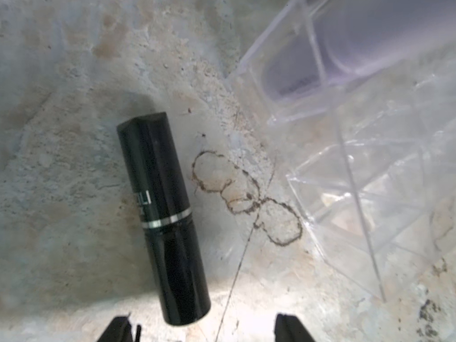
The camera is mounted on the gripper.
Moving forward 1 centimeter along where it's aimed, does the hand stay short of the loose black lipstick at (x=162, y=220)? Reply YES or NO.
YES
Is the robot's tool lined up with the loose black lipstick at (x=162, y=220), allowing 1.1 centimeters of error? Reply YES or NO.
NO
